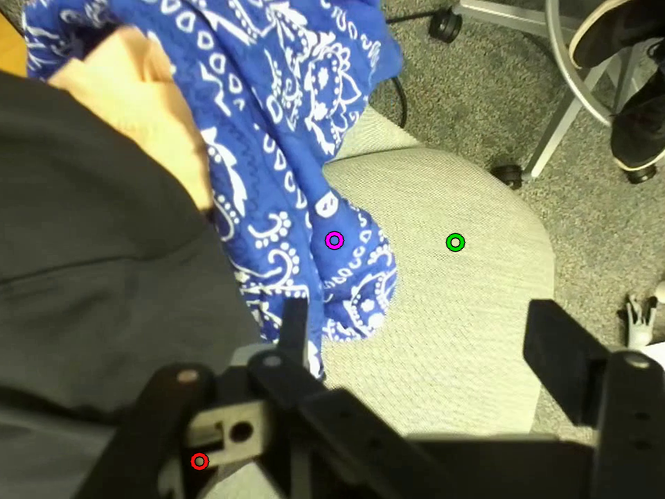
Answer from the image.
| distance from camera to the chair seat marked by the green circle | 25.5 inches. |
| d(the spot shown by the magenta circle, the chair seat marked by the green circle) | 16.0 inches. |
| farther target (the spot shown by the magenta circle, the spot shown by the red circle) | The spot shown by the magenta circle. |
